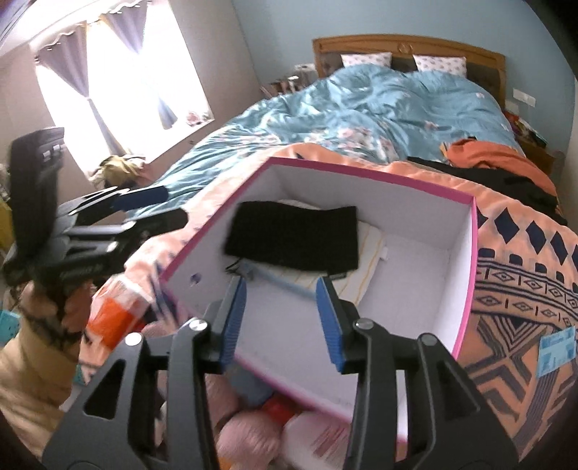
Question: what length is the black knitted cloth at pixel [292, 238]
No need to be exact. Say it as you would aloud.
Answer: Seventeen centimetres

Question: Next: the pink-rimmed white box or the white striped cloth at pixel [368, 253], which is closer to the camera?
Answer: The pink-rimmed white box

Question: I'd like to know the distance between the pink-rimmed white box at pixel [466, 289] and the orange packet at pixel [111, 318]. No need to be exact. Say it as you would aloud.
Answer: Forty-six centimetres

Question: Work out how far the white striped cloth at pixel [368, 253] is from the black knitted cloth at pixel [292, 238]. No need to be exact. Say it as you would aloud.
Answer: Ten centimetres

